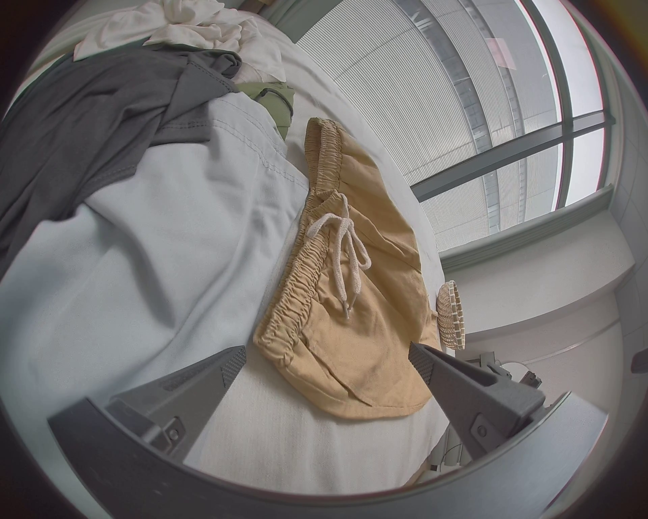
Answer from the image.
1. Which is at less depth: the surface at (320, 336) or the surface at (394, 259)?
surface at (320, 336)
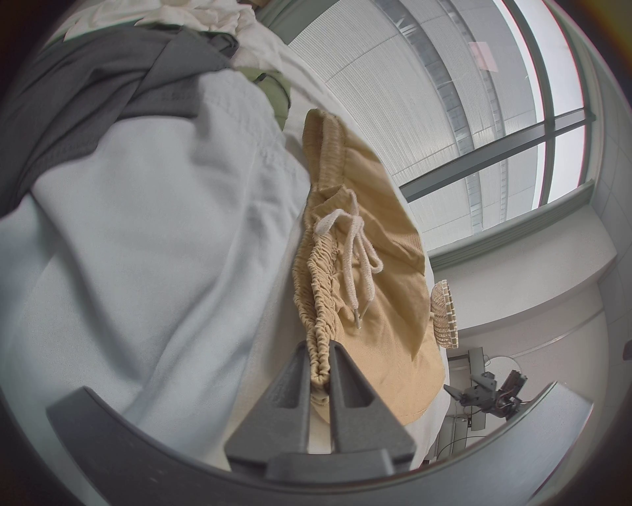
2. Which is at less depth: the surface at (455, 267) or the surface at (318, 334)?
surface at (318, 334)
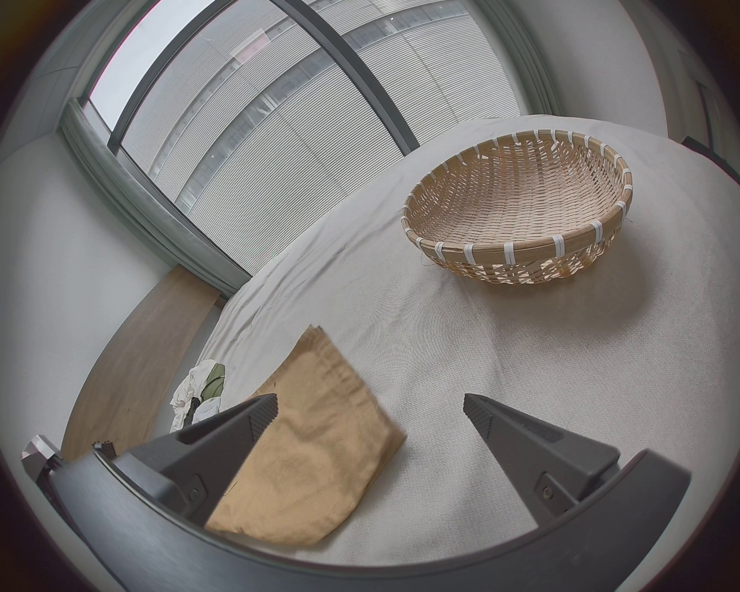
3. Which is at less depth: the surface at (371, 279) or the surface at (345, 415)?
surface at (345, 415)
